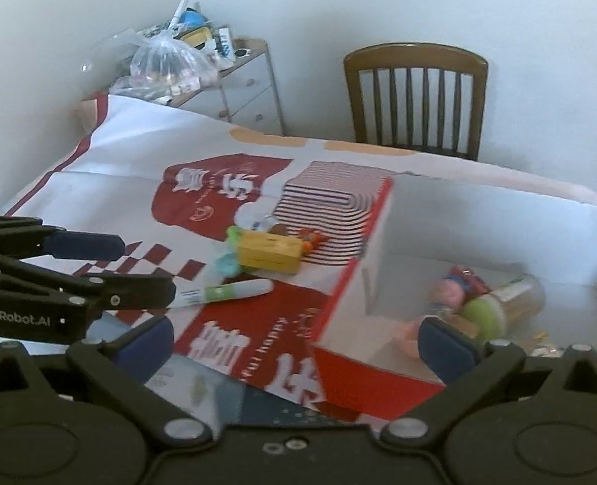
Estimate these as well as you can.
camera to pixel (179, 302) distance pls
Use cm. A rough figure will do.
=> 43 cm
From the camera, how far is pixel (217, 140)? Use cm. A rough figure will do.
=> 75 cm
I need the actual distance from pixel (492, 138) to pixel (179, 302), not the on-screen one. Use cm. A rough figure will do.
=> 112 cm
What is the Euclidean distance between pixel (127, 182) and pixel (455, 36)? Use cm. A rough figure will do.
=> 99 cm
